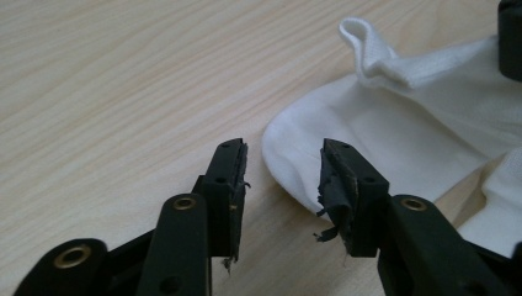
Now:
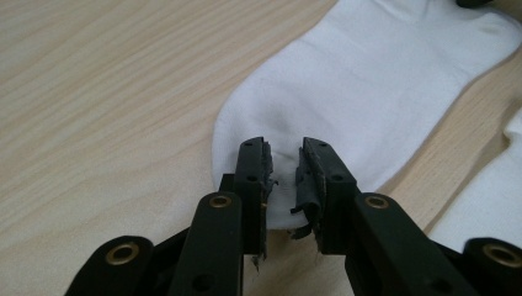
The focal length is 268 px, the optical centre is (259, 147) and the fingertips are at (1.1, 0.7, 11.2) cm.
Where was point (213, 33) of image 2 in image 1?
[210, 77]
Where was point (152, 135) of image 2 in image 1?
[146, 178]
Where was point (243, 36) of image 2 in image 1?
[238, 81]
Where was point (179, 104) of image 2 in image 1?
[173, 148]
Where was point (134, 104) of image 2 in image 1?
[130, 146]
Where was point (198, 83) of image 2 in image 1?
[193, 127]
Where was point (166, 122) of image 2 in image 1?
[161, 166]
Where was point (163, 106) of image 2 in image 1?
[158, 149]
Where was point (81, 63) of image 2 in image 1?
[81, 102]
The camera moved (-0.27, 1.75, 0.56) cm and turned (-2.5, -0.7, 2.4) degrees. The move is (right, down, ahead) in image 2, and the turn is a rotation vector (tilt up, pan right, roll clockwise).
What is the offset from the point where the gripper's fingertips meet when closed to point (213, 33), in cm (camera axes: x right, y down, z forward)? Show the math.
Same point in image 1: (210, 77)
Lens distortion: small
Without the rotation = (210, 77) rotated by (2.5, 0.7, -2.4) degrees = (210, 67)
Shift in y = 67 - 33 = 34 px
Pixels from centre = 67 - 147 = -80 px
Depth = (focal length * move down - pixels from centre * move ahead) / shift = (268 * 1.75 - (-80) * 0.56) / 34 = (469 - (-44.8)) / 34 = 513.8 / 34 = 15.1 cm
Right of the camera = (x - centre x) * depth / focal length = (213 - 259) * 15.1 / 268 = -2.6 cm
Down from the camera = (y - centre y) * depth / focal length = (33 - 147) * 15.1 / 268 = -6.4 cm
From the fingertips = (right, down, depth) - fingertips = (-2.6, -6.4, 15.1) - (1.1, 0.7, 11.2) = (-3.7, -7.1, 3.9) cm
Between the fingers? no
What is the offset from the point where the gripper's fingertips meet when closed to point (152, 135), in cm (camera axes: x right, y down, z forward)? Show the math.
Same point in image 1: (146, 178)
Lens distortion: small
Without the rotation = (146, 178) rotated by (2.5, 0.7, -2.4) degrees = (151, 171)
Shift in y = 171 - 135 = 36 px
Pixels from centre = 171 - 147 = 24 px
Depth = (focal length * move down - pixels from centre * move ahead) / shift = (268 * 1.75 - 24 * 0.56) / 36 = (469 - 13.44) / 36 = 455.56 / 36 = 12.7 cm
Right of the camera = (x - centre x) * depth / focal length = (152 - 259) * 12.7 / 268 = -5.1 cm
Down from the camera = (y - centre y) * depth / focal length = (135 - 147) * 12.7 / 268 = -0.6 cm
From the fingertips = (right, down, depth) - fingertips = (-5.1, -0.6, 12.7) - (1.1, 0.7, 11.2) = (-6.2, -1.3, 1.5) cm
Between the fingers? no
